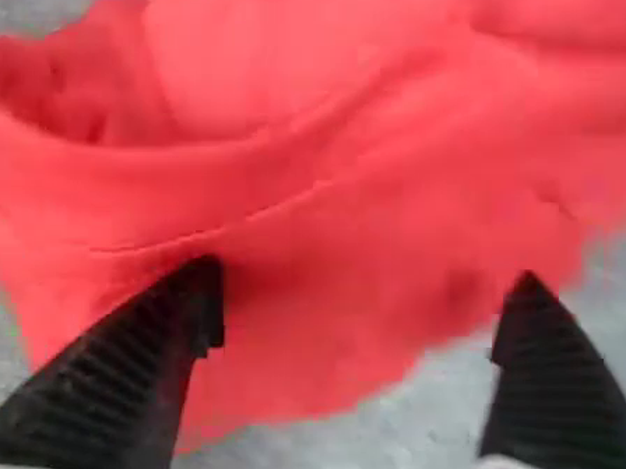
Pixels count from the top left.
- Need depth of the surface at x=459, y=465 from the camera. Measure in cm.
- approx. 23.9 centimetres
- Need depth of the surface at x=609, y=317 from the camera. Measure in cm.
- approx. 20.0 centimetres
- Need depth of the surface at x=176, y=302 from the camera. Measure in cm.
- approx. 12.1 centimetres
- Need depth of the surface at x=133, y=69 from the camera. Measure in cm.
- approx. 14.3 centimetres
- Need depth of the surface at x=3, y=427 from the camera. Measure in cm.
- approx. 8.5 centimetres
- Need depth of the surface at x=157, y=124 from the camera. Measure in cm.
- approx. 14.5 centimetres
